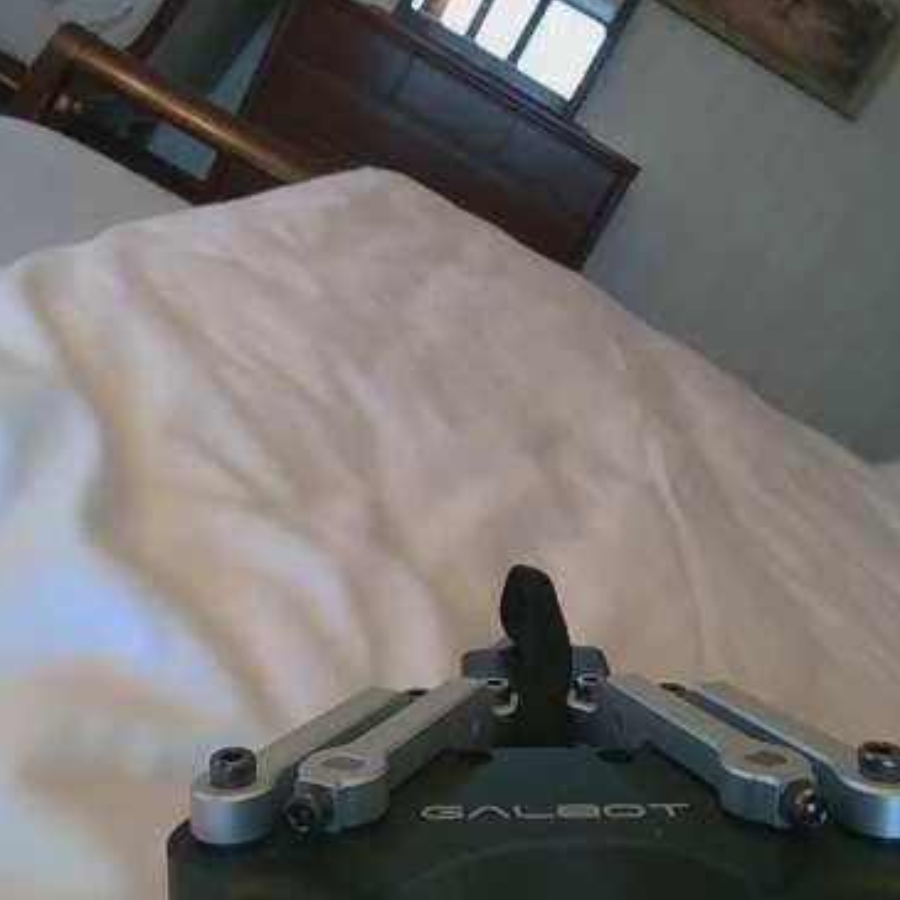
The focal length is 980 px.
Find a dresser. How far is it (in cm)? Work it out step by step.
Location: (351, 85)
Edge pixels: (269, 42), (611, 213)
Span in pixels = sqrt((611 - 269)**2 + (213 - 42)**2) = 382 px
Physical span ~ 113.7 cm
Depth = focal length * physical span / span in pixels = 980 * 113.7 / 382 = 291.7 cm
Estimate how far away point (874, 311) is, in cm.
351.6
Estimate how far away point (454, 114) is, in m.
2.910
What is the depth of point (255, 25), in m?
3.041
